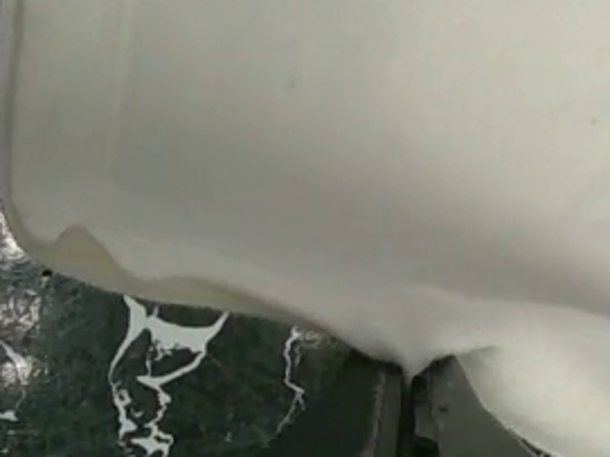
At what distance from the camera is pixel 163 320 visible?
21.1 cm

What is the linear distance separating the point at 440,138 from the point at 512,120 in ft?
0.08

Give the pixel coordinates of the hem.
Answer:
(415, 332)

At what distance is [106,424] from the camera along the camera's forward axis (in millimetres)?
213

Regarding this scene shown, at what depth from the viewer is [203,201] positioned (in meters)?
0.20

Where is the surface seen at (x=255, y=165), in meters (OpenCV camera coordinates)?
(-0.011, -0.015, 0.207)

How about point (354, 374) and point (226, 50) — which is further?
point (226, 50)

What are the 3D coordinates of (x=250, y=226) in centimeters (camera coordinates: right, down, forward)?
(-1.2, 0.0, 21.1)

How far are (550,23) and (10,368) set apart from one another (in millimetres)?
160

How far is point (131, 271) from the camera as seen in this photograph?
0.19 metres

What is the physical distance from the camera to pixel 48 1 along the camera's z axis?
0.573 feet

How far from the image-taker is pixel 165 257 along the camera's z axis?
0.19 m

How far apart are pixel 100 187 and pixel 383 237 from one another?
0.07 meters

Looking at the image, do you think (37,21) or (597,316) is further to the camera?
(597,316)

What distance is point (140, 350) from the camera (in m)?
0.21

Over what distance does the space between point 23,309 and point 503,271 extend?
0.13m

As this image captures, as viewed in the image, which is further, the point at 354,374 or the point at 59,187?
the point at 59,187

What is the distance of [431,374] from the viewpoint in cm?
11.8
